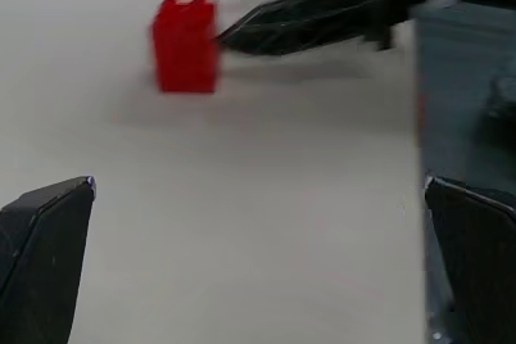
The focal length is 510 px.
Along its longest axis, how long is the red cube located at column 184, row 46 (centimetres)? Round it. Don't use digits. Five centimetres.
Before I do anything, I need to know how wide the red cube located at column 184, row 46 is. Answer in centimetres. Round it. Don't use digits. Three centimetres.
